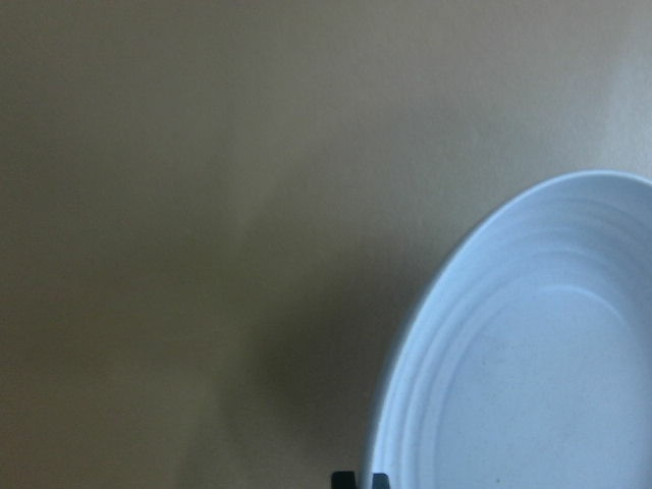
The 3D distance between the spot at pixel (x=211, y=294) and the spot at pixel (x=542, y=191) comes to 13.5 cm.
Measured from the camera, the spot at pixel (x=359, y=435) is 21.6 cm away.
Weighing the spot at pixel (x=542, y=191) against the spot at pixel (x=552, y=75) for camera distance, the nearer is the spot at pixel (x=542, y=191).
